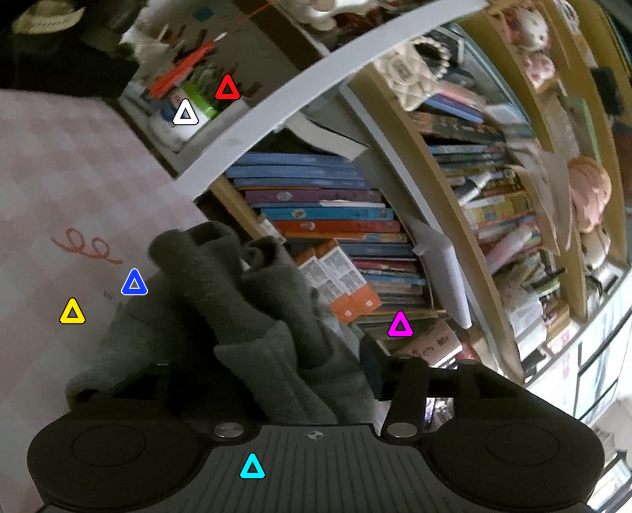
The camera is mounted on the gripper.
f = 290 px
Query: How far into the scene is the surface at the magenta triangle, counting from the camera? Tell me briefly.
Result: The camera is 24.4 inches from the surface at the magenta triangle.
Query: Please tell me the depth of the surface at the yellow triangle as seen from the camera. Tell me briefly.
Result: It's about 5.0 inches away.
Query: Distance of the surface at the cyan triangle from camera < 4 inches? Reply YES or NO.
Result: YES
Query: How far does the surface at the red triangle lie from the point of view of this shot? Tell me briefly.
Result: 20.2 inches or so.
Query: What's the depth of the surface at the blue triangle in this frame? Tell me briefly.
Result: It's roughly 7.7 inches from the lens.
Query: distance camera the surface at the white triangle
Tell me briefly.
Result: 15.1 inches, roughly.
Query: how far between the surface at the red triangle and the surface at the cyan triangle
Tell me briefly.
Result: Estimated: 25.9 inches.
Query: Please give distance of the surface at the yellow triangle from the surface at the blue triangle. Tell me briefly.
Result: I get 2.8 inches.
